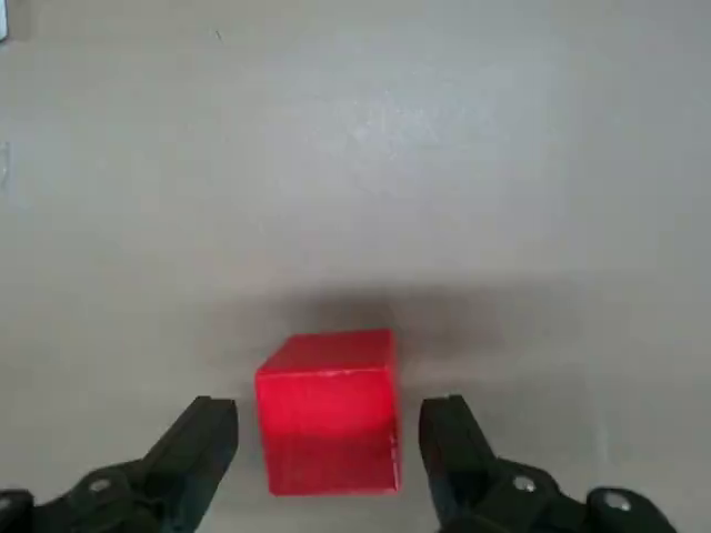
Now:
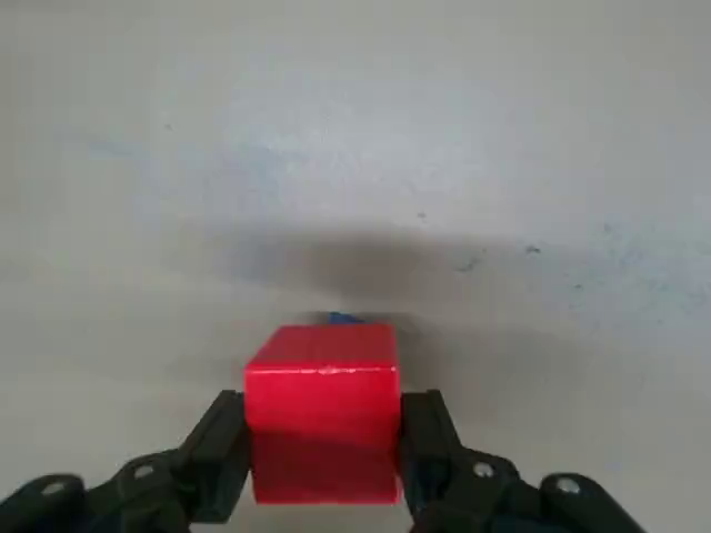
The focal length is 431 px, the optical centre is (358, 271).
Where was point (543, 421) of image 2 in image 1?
out of view
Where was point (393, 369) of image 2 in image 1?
moved
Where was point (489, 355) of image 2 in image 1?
out of view
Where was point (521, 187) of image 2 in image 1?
out of view
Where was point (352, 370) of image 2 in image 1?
moved
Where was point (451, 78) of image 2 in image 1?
out of view
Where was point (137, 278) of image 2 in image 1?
out of view
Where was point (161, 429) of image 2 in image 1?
[629, 68]
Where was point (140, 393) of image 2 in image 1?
[590, 21]
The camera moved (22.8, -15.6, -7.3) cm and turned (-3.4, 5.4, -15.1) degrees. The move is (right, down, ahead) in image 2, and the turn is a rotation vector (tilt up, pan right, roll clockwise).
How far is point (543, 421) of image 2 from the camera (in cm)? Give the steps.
Match in image 1: out of view, so can't triangulate
Estimated depth: about 24.1 cm
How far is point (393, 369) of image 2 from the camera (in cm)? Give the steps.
Match in image 1: it moved, so can't triangulate
Estimated depth: about 12.7 cm
